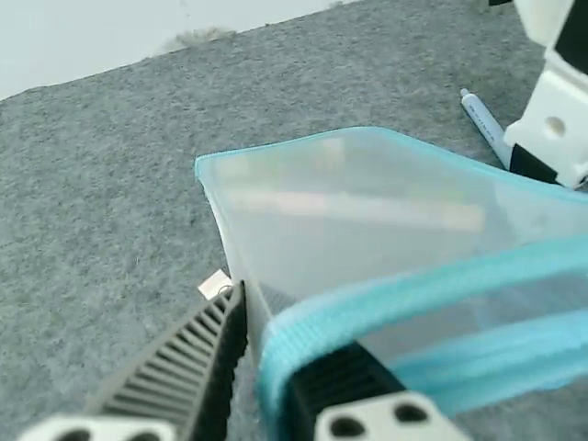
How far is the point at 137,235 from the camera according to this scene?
0.27 metres

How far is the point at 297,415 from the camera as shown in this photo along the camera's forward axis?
0.09 metres

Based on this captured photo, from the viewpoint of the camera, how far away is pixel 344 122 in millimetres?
326

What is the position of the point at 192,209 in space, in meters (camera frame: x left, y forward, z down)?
(0.069, 0.283, -0.009)

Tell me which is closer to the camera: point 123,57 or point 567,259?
point 567,259

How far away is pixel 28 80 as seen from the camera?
1.305ft

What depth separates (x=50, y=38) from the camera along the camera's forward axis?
1.251 ft

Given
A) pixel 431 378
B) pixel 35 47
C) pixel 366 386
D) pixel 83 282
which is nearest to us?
pixel 366 386

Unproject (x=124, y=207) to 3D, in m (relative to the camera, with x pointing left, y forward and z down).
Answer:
(0.118, 0.291, -0.011)

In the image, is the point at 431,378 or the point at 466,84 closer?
the point at 431,378

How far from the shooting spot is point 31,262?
0.27 meters

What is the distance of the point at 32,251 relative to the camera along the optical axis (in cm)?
27.6

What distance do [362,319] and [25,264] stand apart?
0.26m

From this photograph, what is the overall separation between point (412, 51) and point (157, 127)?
0.773 ft

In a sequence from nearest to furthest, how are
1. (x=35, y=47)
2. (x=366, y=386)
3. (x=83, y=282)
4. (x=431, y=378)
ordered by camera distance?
(x=366, y=386) → (x=431, y=378) → (x=83, y=282) → (x=35, y=47)

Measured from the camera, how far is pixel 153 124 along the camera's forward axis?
34.8 centimetres

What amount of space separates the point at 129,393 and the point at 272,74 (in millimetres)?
340

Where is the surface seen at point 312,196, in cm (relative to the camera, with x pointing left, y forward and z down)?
(-1.1, 23.5, -1.5)

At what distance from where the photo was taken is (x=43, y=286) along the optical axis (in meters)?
0.26

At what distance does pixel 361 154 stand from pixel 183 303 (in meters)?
0.14

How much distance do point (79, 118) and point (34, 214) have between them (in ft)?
0.36

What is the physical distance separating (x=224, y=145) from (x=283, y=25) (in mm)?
191

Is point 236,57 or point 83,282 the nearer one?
point 83,282
